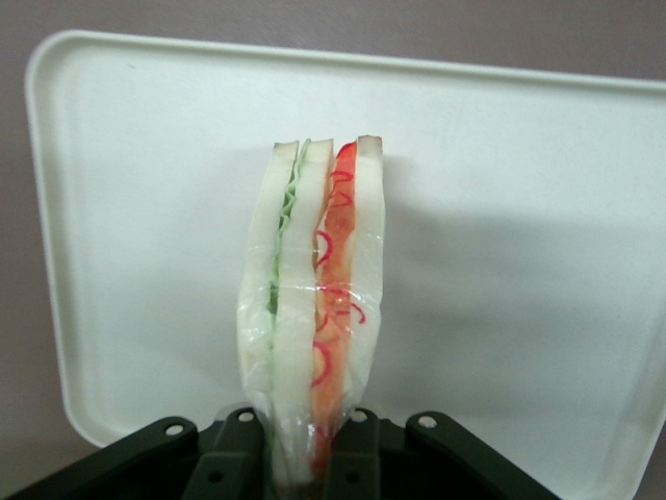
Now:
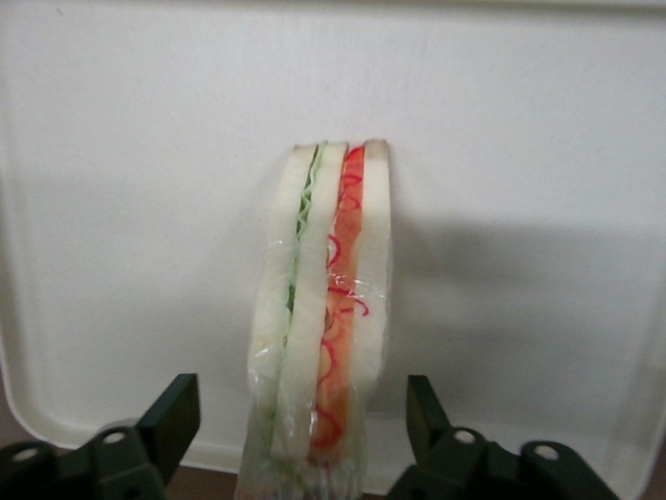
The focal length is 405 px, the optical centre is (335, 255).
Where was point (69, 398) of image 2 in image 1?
[120, 405]
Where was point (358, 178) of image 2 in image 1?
moved
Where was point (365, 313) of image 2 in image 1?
moved
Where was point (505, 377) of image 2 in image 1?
[524, 378]
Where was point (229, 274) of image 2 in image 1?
hidden
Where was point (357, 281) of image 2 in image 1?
moved
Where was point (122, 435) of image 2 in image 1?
on the gripper
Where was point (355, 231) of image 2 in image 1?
moved
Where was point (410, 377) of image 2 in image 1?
on the gripper
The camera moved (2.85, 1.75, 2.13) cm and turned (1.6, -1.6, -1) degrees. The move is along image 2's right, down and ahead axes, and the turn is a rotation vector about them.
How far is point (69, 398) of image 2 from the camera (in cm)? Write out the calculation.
Same point in image 1: (120, 405)
Lens distortion: small
Without the rotation = (120, 405) rotated by (-1.6, 1.6, 1) degrees = (129, 412)
Disparity in x = 129 - 69 = 60 px
Pixels from centre = 129 - 335 = -206 px
Depth = (focal length · move right - pixels from centre · move ahead) / disparity = (405 · 2.85 - (-206) · 2.13) / 60 = (1154.25 - (-438.78)) / 60 = 1593.03 / 60 = 26.6 cm
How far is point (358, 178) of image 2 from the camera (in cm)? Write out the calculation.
Same point in image 1: it moved, so can't triangulate
Estimated depth ≈ 17.0 cm
